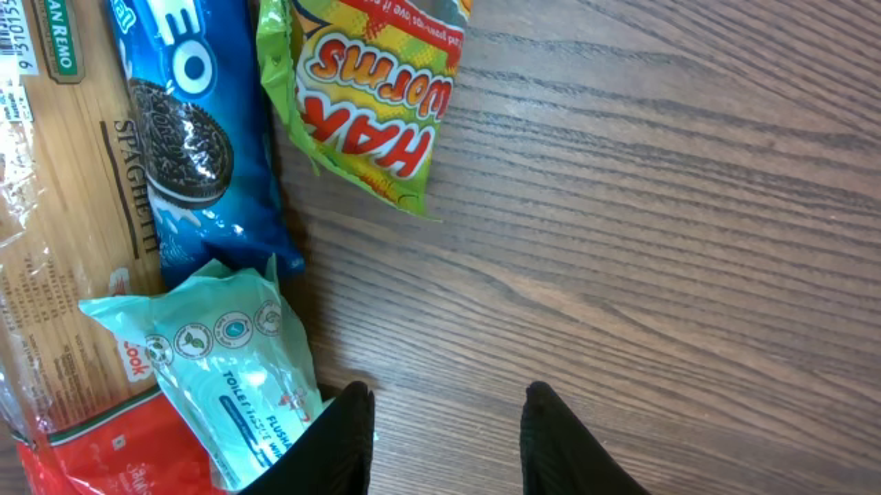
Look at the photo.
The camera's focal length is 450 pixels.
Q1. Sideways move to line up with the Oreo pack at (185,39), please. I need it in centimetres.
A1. 8.7 centimetres left.

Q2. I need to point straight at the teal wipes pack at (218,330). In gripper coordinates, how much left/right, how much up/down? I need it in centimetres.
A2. 8.6 centimetres left, 3.3 centimetres down.

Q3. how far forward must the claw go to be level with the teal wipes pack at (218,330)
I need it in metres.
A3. 0.070 metres.

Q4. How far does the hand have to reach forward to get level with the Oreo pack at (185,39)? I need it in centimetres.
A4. 9.5 centimetres.

